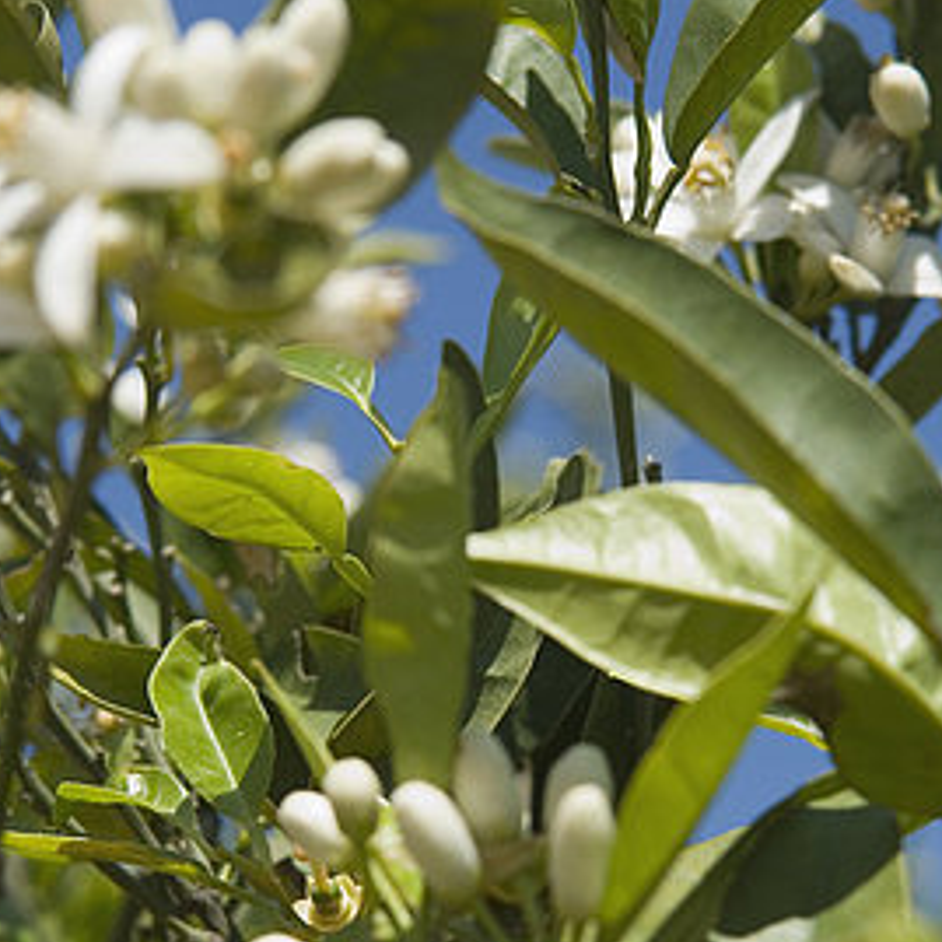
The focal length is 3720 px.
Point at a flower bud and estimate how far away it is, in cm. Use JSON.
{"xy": [579, 852], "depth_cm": 47.8}
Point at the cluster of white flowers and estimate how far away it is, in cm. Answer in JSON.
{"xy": [127, 162], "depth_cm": 44.2}
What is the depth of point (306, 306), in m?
0.464
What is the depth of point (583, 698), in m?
0.672
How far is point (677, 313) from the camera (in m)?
0.472
